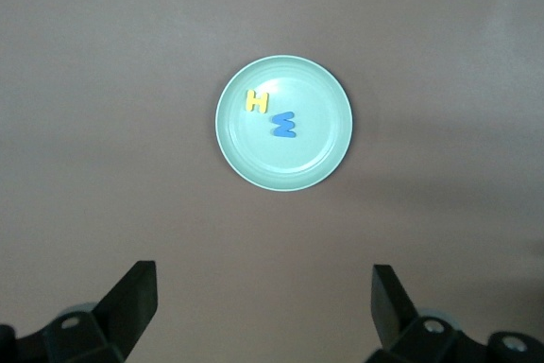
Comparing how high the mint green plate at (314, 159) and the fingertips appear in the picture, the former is higher.
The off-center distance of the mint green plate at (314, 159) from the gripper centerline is 49 millimeters right.
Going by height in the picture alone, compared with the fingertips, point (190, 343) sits lower.
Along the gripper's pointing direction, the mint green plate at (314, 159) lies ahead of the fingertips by 396 millimeters.
